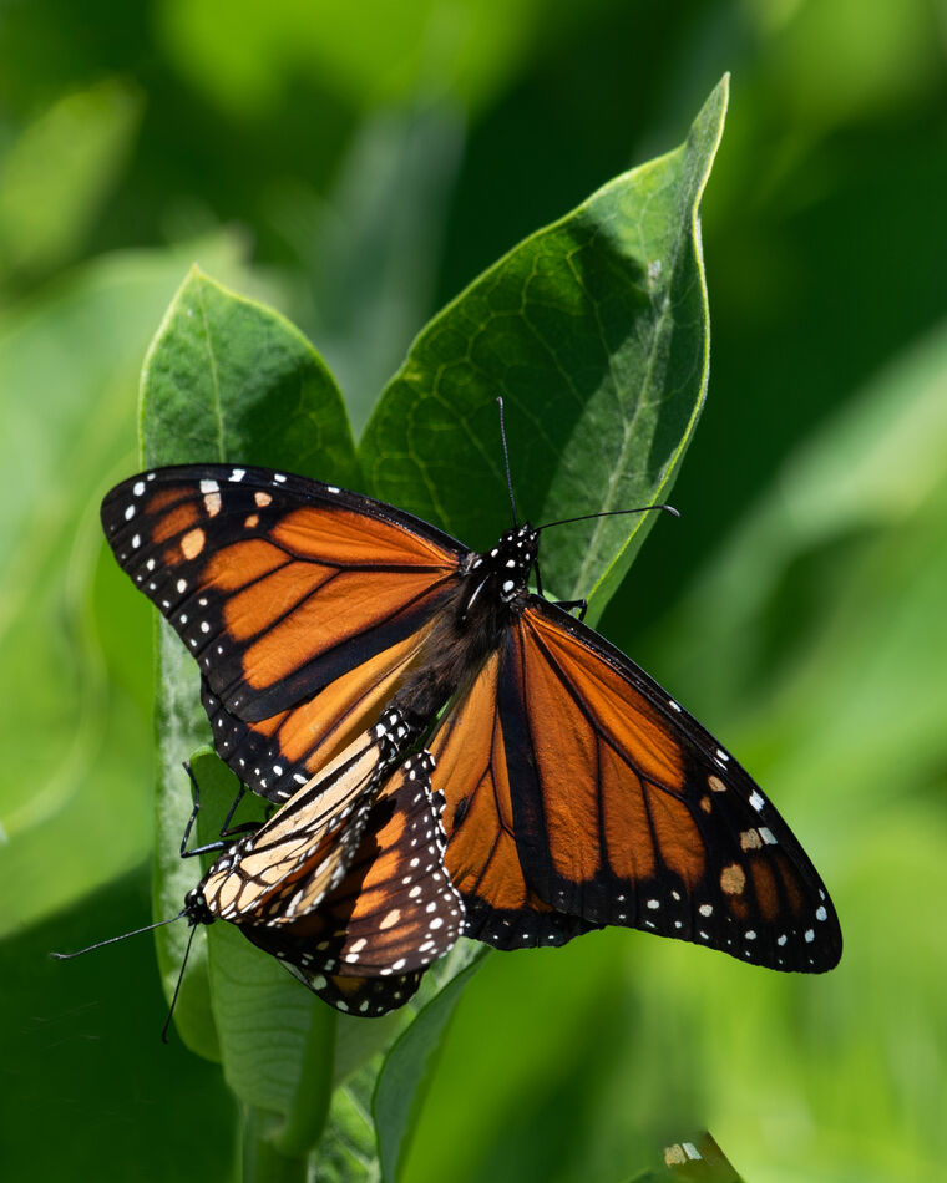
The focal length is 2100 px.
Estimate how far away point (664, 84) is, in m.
0.31
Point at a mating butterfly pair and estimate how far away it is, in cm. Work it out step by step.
Position in the image: (506, 729)
Edge pixels: (117, 490), (840, 953)
Apparent size = √((840 − 117)² + (953 − 490)²) = 859 px
True size ≈ 9.1 cm
Depth = focal length × true size / apparent size = 2100 × 9.1 / 859 = 22.2 cm
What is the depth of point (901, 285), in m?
0.30
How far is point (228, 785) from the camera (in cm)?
19.5
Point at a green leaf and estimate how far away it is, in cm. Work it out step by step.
Position in the image: (222, 419)
Edge pixels: (185, 1035), (247, 300)
Apparent size = √((247 − 185)² + (1035 − 300)²) = 738 px
True size ≈ 7.6 cm
Depth = focal length × true size / apparent size = 2100 × 7.6 / 738 = 21.6 cm
